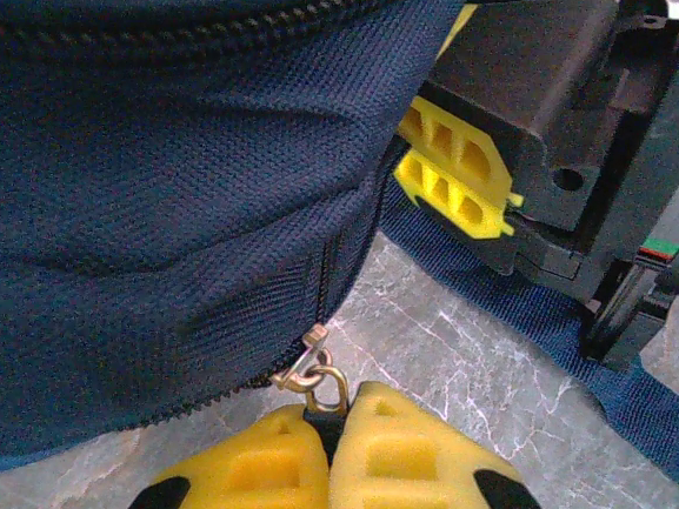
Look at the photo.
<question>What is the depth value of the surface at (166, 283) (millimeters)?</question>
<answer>It's about 65 mm away.</answer>
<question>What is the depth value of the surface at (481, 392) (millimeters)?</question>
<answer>It's about 138 mm away.</answer>
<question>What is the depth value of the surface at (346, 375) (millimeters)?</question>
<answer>It's about 129 mm away.</answer>
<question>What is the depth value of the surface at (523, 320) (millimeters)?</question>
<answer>It's about 145 mm away.</answer>
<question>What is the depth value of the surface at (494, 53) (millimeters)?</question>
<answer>It's about 109 mm away.</answer>
